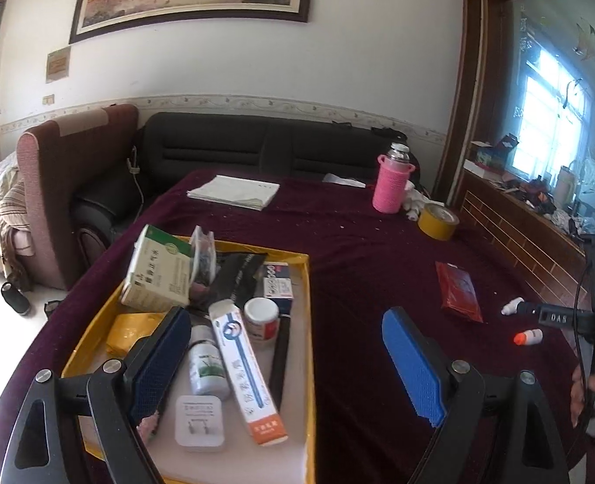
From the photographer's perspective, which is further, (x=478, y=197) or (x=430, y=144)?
(x=430, y=144)

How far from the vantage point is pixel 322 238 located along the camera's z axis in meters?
0.513

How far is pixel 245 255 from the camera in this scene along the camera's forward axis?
0.339m

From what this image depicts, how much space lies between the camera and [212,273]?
29.1cm

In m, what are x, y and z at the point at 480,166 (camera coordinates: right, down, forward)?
(1.012, -0.406, 1.186)

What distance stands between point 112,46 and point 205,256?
2.078m

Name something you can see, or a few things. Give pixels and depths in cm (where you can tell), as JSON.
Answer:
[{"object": "red packet", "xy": [458, 291], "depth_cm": 38.6}, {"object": "pink-sleeved flask", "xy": [392, 183], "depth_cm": 64.2}, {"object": "yellow-rimmed tray", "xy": [304, 293]}, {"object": "yellow tape roll", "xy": [438, 220], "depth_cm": 59.0}, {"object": "long white-and-orange box", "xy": [248, 374], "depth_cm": 20.7}, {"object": "white charger", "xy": [200, 423], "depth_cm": 16.7}]

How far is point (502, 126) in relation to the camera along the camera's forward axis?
1183mm

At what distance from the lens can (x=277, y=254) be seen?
1.248ft

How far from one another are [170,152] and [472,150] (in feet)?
5.804

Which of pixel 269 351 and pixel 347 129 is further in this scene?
pixel 347 129

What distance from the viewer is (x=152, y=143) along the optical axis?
137.8 centimetres

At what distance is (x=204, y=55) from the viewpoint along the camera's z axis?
137.4cm

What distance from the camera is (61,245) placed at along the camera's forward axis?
37.53 inches

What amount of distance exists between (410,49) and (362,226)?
168.1 cm

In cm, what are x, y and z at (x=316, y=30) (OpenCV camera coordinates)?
(14.7, -136.6, 134.4)

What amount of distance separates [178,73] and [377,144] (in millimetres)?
1408

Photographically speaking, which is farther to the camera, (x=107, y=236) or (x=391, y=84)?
(x=391, y=84)
